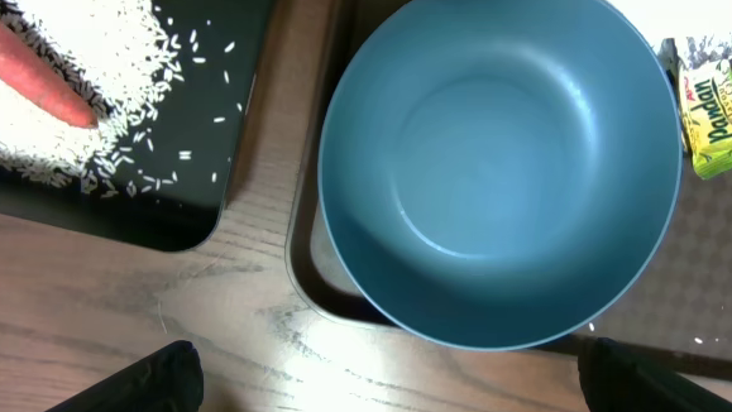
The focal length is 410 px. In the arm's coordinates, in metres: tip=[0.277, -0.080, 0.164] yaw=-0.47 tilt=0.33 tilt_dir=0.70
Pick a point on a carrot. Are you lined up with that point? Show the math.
Carrot: at (10, 60)
Where the gripper would land: (353, 236)
Offset right in the picture ~ -0.175 m
Offset up in the picture ~ 0.093 m
Picture right, in the arm's axes = (cos(yaw), sin(yaw)) = (cos(-0.47), sin(-0.47)) = (0.892, -0.453)
Picture up, in the arm's axes = (-sin(yaw), cos(yaw)) = (0.453, 0.892)
Move = offset right * picture right + offset up * picture up = -0.175 * (0.892, -0.453) + 0.093 * (0.453, 0.892) = (-0.114, 0.162) m
Target = tip + move = (0.277, -0.080) + (-0.114, 0.162) = (0.163, 0.082) m
Length of the move = sqrt((-0.114)**2 + 0.162**2) = 0.198 m
Lined up (within 0.02 m)? 0.198 >= 0.02, so no
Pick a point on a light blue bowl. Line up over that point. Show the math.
Light blue bowl: at (500, 169)
Where the gripper would land: (353, 236)
Offset right in the picture ~ 0.098 m
Offset up in the picture ~ 0.037 m
Picture right, in the arm's axes = (cos(yaw), sin(yaw)) = (cos(-0.47), sin(-0.47)) = (0.892, -0.453)
Picture up, in the arm's axes = (-sin(yaw), cos(yaw)) = (0.453, 0.892)
Move = offset right * picture right + offset up * picture up = 0.098 * (0.892, -0.453) + 0.037 * (0.453, 0.892) = (0.104, -0.011) m
Target = tip + move = (0.277, -0.080) + (0.104, -0.011) = (0.381, -0.091) m
Length of the move = sqrt(0.104**2 + (-0.011)**2) = 0.105 m
Lined up before moving (within 0.02 m)? 0.105 >= 0.02, so no
